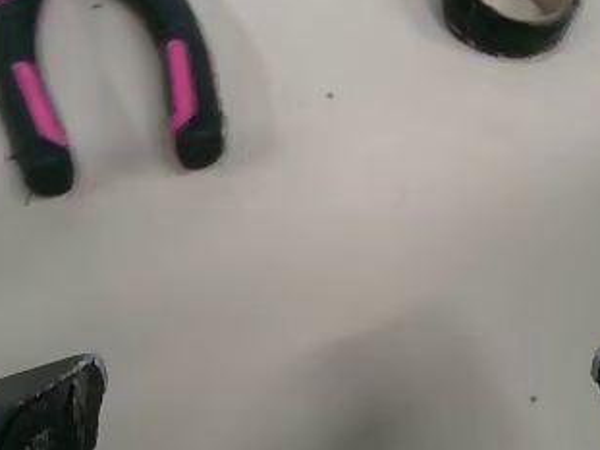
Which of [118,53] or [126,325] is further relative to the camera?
[118,53]

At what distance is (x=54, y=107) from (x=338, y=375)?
90 millimetres

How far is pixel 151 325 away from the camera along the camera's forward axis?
14.3 centimetres

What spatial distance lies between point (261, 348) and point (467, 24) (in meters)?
0.117

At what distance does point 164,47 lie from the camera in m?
0.180

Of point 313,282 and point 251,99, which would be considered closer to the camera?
point 313,282

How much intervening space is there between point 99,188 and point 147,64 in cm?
4.0

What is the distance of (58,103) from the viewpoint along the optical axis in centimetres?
17.6

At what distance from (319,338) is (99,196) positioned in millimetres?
56

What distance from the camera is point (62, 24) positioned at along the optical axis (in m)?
0.192

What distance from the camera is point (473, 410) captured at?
142 mm

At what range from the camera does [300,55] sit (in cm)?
20.0

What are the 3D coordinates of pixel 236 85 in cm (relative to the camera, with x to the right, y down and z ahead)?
(-1.6, -3.3, 18.9)

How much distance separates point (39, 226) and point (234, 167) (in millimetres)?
45

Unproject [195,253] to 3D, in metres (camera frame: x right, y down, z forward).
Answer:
(-0.021, 0.006, 0.156)

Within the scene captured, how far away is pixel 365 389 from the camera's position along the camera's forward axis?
0.141 meters

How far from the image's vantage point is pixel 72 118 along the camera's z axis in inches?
6.84

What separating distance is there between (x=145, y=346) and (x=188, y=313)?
0.011m

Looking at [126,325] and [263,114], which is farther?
[263,114]

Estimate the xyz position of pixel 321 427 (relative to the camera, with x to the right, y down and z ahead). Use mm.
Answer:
(4, 37, 135)

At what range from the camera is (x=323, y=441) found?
5.25 inches
